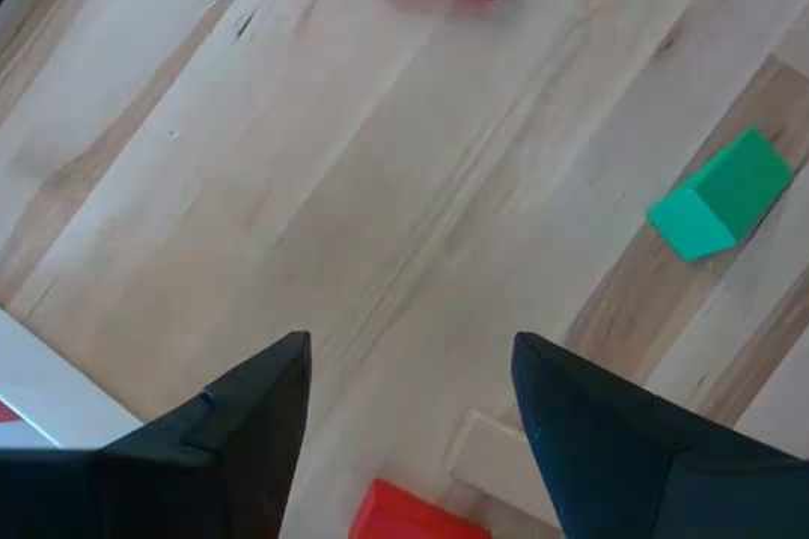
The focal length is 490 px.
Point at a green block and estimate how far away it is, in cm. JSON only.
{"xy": [708, 214], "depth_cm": 20.5}
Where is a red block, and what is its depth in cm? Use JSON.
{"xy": [396, 517], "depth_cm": 20.8}
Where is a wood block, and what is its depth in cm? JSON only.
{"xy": [490, 456], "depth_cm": 22.7}
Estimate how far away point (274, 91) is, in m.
0.235
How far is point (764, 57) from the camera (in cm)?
22.9
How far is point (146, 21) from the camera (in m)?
0.238
